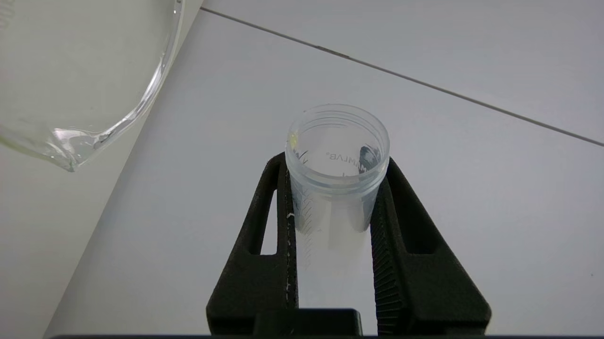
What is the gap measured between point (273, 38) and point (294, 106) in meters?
0.096

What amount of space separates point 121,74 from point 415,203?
26.1 cm

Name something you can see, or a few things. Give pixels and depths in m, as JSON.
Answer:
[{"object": "tube", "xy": [337, 188], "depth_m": 0.128}]

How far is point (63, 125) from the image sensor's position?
0.212 m

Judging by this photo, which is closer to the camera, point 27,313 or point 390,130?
point 27,313

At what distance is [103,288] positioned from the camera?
295 millimetres

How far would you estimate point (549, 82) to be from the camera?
42.6 cm

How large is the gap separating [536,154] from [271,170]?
1.323ft

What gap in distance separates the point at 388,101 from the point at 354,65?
6.4 centimetres

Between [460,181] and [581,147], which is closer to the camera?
[460,181]

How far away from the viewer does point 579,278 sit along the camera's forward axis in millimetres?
368

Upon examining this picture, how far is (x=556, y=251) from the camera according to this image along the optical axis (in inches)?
14.66

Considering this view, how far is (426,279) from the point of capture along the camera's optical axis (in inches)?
3.93

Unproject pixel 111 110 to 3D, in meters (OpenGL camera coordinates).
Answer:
(-0.166, 0.055, -0.263)

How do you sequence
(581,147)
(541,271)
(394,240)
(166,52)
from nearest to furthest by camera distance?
(394,240) → (166,52) → (541,271) → (581,147)

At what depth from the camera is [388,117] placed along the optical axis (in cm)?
38.8

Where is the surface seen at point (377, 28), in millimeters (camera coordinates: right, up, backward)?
(99, 198, -416)

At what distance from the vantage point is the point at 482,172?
388 millimetres
